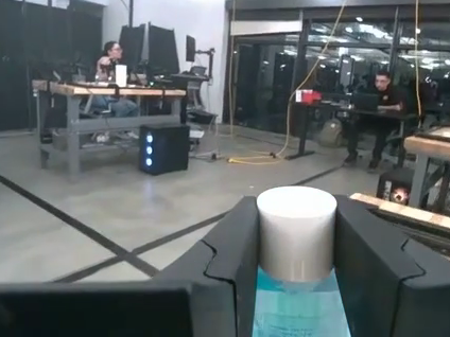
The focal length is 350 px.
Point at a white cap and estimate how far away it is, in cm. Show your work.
Position in the image: (296, 208)
Opposite edges: (296, 187), (296, 282)
Apparent size = 282 − 187 = 95 px
Physical size ≈ 2.6 cm
Distance from the camera = focal length × physical size ÷ apparent size = 350 × 2.6 ÷ 95 = 9.6 cm
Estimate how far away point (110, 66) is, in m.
3.509
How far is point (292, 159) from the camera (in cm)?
438.5
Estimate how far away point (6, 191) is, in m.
2.744
